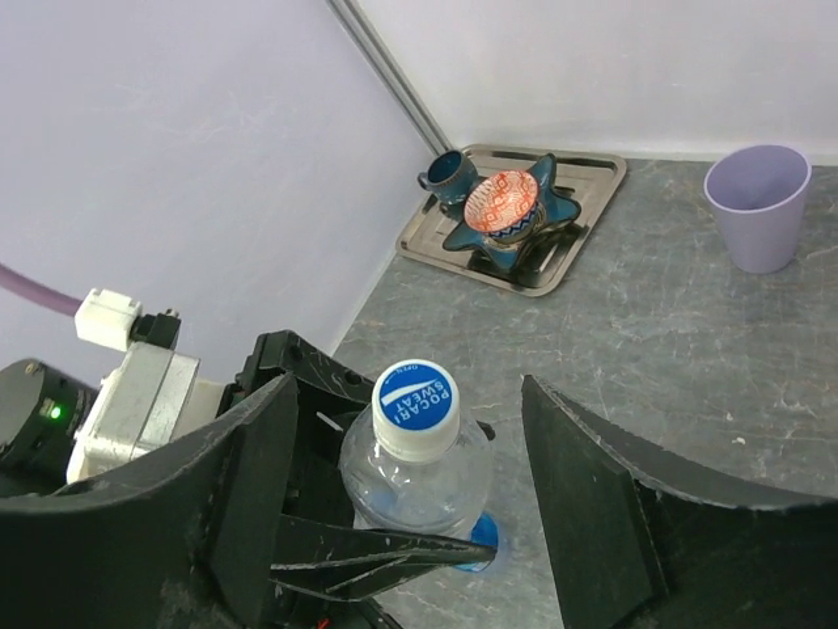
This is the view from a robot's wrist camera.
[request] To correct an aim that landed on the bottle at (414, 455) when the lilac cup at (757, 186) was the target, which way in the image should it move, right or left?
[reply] right
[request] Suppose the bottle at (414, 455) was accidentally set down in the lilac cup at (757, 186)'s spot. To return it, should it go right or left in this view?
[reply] left
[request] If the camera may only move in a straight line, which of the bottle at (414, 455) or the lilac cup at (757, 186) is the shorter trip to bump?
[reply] the bottle
